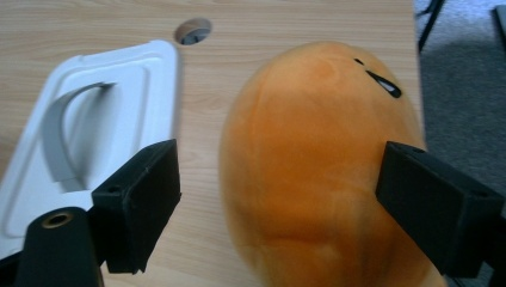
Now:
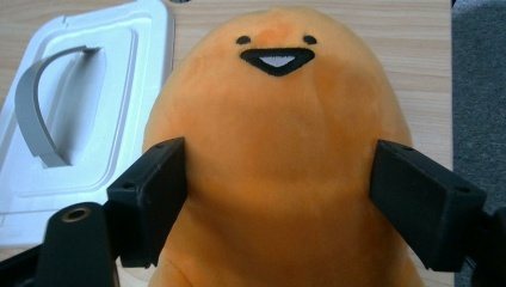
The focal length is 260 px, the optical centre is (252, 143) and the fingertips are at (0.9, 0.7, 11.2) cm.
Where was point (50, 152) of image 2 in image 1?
[70, 177]
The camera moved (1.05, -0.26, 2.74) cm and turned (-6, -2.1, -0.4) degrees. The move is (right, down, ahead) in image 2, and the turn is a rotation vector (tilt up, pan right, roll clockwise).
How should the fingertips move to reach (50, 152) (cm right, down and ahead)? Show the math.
Match in image 1: (70, 177)
Lens distortion: small
Corrected for the turn = (70, 177) rotated by (6, 2.1, 0.4) degrees = (85, 148)
Parallax in x = 85 - 50 = 35 px
Pixels from centre = 85 - 252 = -167 px
Depth = (focal length * move right - pixels from centre * move ahead) / parallax = (260 * 1.05 - (-167) * 2.74) / 35 = (273 - (-457.58)) / 35 = 730.58 / 35 = 20.9 cm
Right of the camera ~ -16.4 cm
Down from the camera ~ 0.8 cm
Offset = (right, down, depth) - fingertips = (-16.4, 0.8, 20.9) - (0.9, 0.7, 11.2) = (-17.3, 0.1, 9.7) cm
Would closing now pinch that exact spot? no
